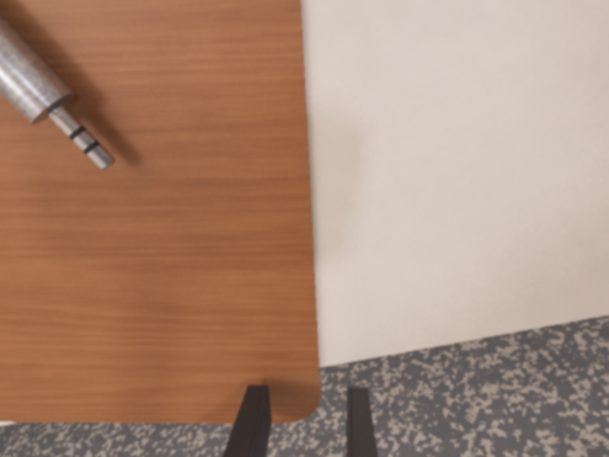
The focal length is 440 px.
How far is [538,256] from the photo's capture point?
10.0cm

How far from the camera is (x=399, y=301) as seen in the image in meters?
0.11

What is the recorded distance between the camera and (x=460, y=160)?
9.1 cm

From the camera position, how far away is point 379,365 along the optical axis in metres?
0.53

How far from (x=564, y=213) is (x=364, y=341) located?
57mm

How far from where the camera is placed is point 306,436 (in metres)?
0.47

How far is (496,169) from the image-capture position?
91 mm

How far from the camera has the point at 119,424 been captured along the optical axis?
0.58 metres

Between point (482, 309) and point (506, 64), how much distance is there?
5.8cm

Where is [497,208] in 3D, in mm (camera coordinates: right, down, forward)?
(43, -4, 95)

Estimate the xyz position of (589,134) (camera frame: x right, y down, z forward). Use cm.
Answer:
(5.8, -1.9, 8.6)

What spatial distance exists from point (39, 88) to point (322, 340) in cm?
8.3

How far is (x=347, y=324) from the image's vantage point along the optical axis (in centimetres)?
11.3
